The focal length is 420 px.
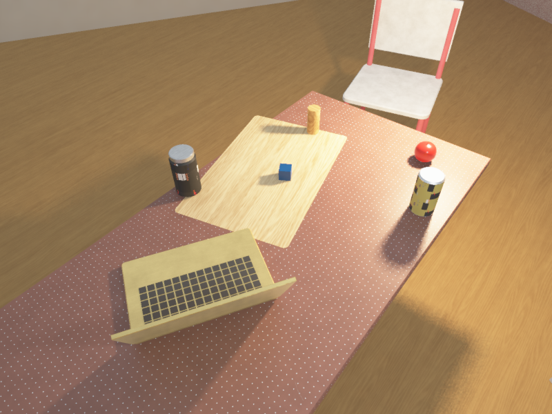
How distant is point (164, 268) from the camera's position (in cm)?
99.9

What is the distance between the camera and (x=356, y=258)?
1.029 m

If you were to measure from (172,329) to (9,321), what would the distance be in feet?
1.241

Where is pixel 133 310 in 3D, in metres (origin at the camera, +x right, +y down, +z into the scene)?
(-0.310, 0.226, 0.920)

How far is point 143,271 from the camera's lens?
3.262 ft

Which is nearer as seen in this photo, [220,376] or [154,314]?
[220,376]

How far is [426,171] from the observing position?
1.068 m

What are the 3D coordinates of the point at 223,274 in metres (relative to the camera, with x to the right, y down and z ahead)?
(-0.121, 0.156, 0.984)

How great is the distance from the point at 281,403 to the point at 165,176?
1.846 m

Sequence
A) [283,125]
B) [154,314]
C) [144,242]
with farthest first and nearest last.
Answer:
[283,125] > [144,242] > [154,314]

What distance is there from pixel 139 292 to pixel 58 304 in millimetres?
181

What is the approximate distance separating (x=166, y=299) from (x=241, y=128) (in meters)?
1.962

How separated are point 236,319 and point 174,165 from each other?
0.438m

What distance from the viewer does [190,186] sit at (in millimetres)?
1158

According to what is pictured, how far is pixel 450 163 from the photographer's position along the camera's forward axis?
1.278 m

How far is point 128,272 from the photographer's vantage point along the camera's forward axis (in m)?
0.992

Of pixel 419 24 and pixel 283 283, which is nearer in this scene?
pixel 283 283

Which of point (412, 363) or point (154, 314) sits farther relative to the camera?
point (412, 363)

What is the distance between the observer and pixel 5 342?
884 millimetres

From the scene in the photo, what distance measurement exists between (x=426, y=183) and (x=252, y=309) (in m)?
0.523

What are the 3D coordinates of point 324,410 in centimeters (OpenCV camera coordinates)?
(17.4, 72.9, 151.3)

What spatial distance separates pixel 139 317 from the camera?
908 millimetres

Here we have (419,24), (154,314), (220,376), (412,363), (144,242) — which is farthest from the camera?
(419,24)
